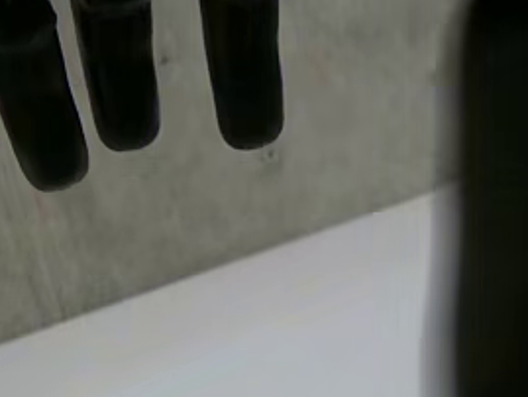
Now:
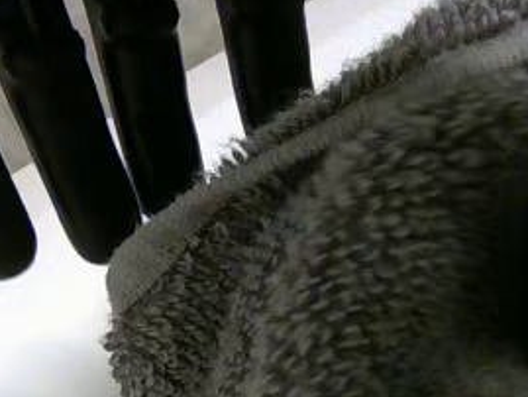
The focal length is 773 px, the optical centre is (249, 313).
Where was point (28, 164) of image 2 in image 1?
[37, 330]
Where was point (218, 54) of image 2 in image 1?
[238, 260]
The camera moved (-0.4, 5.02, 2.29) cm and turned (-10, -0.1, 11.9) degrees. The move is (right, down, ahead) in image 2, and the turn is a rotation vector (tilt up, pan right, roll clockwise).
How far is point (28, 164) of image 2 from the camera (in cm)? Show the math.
In image 1: (37, 330)
Lens distortion: small
Without the rotation = (37, 330) rotated by (10, 0.1, -11.9) degrees = (31, 239)
Disparity in y = 239 - 164 = 75 px
Pixels from centre = 239 - 313 = -74 px
Depth = (focal length × move down - pixels from centre × move ahead) / disparity = (773 × 5.02 - (-74) × 2.29) / 75 = (3880.46 - (-169.46)) / 75 = 4049.92 / 75 = 54.0 cm
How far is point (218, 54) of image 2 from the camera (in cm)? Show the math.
In image 1: (238, 260)
Lens distortion: small
Without the rotation = (238, 260) rotated by (10, 0.1, -11.9) degrees = (214, 126)
Disparity in y = 126 - 54 = 72 px
Pixels from centre = 126 - 313 = -187 px
Depth = (focal length × move down - pixels from centre × move ahead) / disparity = (773 × 5.02 - (-187) × 2.29) / 72 = (3880.46 - (-428.23)) / 72 = 4308.69 / 72 = 59.8 cm
